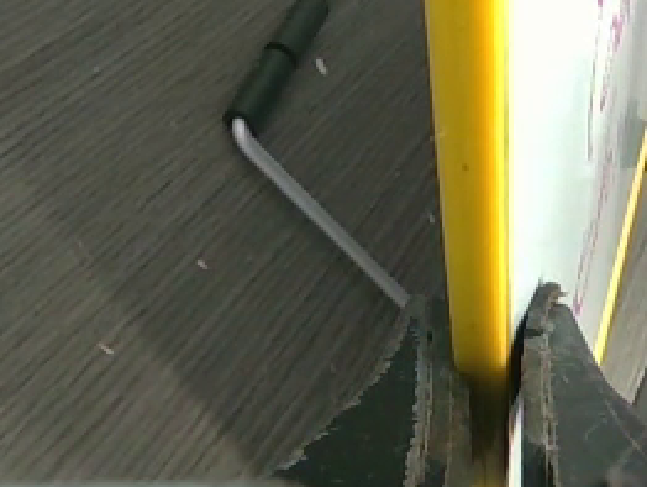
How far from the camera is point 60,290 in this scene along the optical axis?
0.227 m

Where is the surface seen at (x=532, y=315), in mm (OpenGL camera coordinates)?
(28, -10, -128)

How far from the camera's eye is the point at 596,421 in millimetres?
91

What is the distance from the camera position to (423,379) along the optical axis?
10.7cm

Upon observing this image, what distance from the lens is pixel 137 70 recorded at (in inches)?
9.98

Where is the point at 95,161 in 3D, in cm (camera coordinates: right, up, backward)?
(-5.2, 1.9, -24.0)

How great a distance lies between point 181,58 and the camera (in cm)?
26.4

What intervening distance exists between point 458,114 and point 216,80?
190mm

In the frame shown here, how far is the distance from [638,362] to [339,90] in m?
0.187

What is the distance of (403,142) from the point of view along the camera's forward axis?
32.0cm

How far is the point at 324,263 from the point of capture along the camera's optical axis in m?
0.284

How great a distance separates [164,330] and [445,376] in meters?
0.144

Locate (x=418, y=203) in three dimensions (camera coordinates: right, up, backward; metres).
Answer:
(0.031, 0.013, -0.318)

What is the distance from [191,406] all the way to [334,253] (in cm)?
6.7

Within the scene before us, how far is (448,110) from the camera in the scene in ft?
0.289

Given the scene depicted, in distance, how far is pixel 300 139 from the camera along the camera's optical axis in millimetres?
287

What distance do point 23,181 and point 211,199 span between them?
0.164 ft

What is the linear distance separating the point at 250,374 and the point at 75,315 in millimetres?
49
